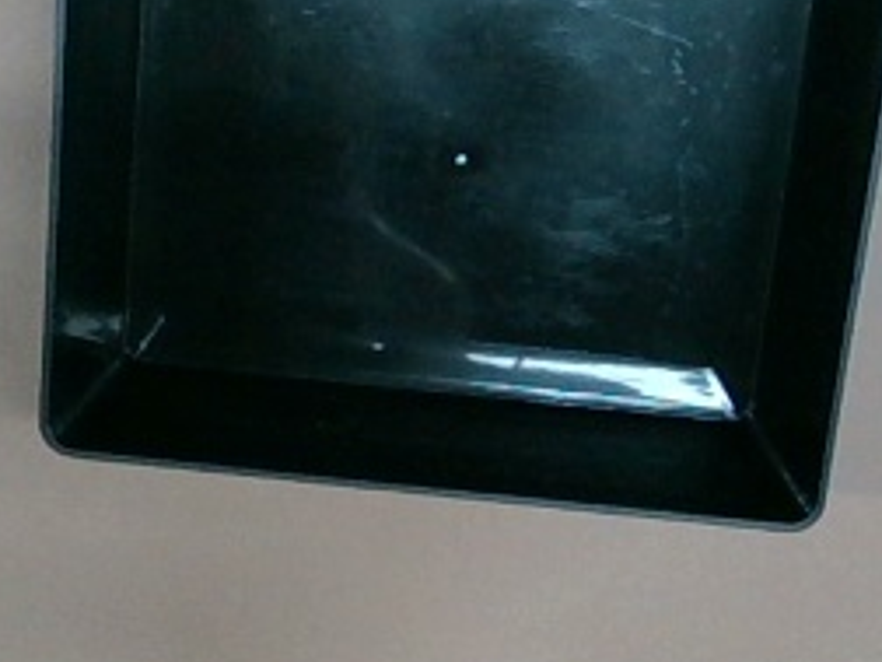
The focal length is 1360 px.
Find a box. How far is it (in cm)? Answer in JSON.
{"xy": [463, 194], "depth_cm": 63.5}
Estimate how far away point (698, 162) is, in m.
0.63
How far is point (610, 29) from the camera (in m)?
0.62
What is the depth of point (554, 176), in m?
0.63
